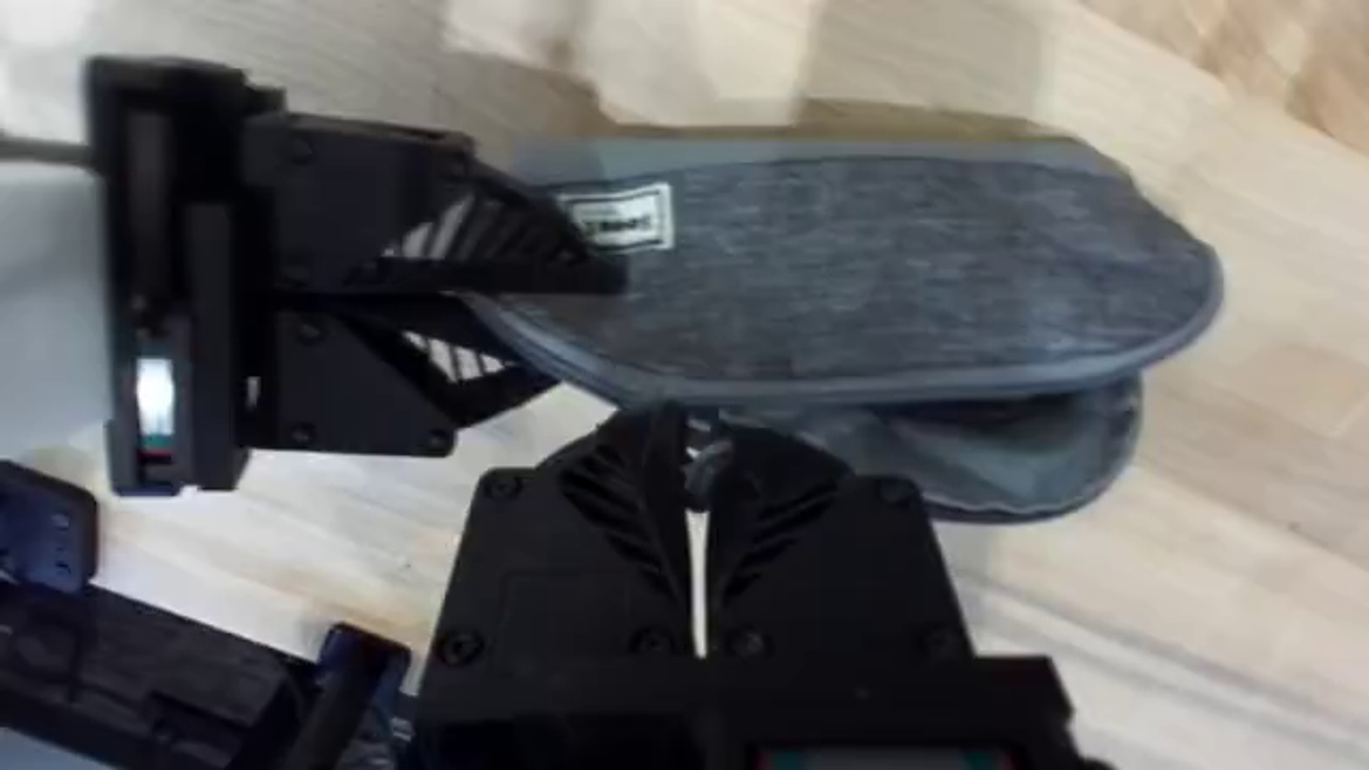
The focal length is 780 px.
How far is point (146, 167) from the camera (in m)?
0.166
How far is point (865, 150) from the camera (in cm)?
24.1
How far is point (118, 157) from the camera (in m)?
0.164
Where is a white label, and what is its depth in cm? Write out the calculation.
Location: (625, 221)
Opposite edges: (614, 193), (621, 248)
Span in the image = sqrt((621 - 614)**2 + (248 - 193)**2) = 55 px
Real span ~ 1.7 cm
Distance from the camera = focal length * real span / span in the image = 780 * 1.7 / 55 = 24.1 cm
